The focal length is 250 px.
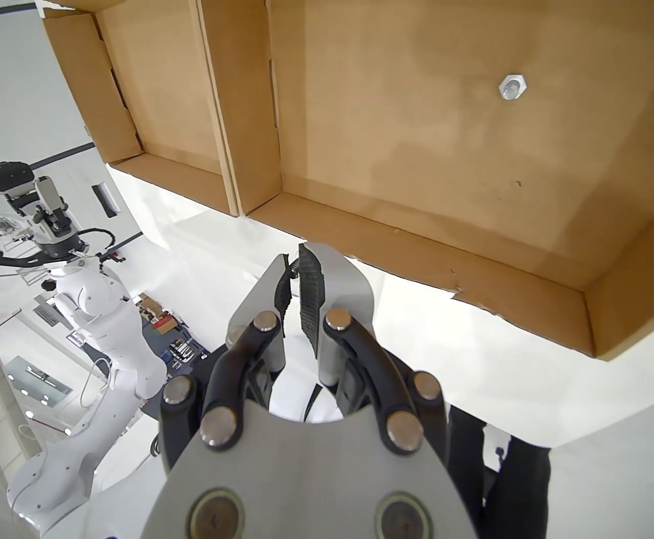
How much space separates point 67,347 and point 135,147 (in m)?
6.516

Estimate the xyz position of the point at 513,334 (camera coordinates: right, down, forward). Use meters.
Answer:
(0.213, 0.074, 0.249)

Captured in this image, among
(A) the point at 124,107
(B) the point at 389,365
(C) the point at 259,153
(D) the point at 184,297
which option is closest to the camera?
(B) the point at 389,365

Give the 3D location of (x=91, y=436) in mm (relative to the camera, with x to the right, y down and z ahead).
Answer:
(-480, 371, 502)

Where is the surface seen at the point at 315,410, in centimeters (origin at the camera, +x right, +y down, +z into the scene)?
(0.2, 30.6, 51.1)

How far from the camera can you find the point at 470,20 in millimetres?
131

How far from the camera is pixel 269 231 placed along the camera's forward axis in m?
0.376

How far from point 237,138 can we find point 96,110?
0.317 meters

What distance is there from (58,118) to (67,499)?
91.4cm

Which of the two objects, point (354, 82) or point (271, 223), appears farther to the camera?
point (271, 223)

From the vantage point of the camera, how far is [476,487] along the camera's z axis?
2.529 feet

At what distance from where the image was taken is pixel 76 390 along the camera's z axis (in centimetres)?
498.2

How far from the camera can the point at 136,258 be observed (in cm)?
411.2

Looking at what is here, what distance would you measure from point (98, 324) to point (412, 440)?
2.072 feet

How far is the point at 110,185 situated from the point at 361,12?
1024mm

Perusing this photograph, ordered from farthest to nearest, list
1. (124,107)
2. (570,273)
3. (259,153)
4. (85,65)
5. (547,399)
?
(124,107) > (85,65) > (547,399) > (259,153) > (570,273)

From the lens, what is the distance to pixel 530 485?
0.712 meters

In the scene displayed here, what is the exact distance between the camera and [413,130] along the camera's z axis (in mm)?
185

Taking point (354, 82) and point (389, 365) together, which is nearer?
point (389, 365)

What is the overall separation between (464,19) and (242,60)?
0.160 m

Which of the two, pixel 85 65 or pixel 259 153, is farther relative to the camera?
pixel 85 65

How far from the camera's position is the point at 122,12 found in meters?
0.266

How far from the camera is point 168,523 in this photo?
4.4 cm
